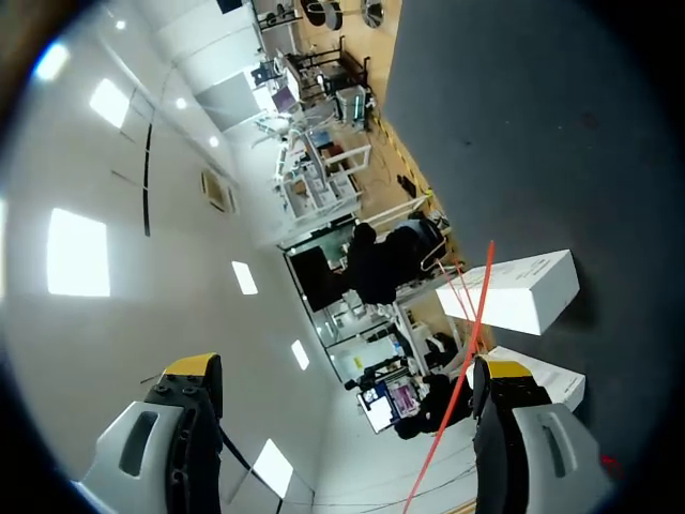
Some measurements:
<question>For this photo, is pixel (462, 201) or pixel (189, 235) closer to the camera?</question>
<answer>Pixel (462, 201).</answer>
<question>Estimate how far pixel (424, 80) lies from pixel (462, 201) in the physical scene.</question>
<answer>25.6 cm.</answer>
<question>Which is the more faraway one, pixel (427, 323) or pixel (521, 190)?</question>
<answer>Pixel (427, 323).</answer>
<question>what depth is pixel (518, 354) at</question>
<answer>35.5 cm.</answer>
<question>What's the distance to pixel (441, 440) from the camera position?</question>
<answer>211.0 cm.</answer>
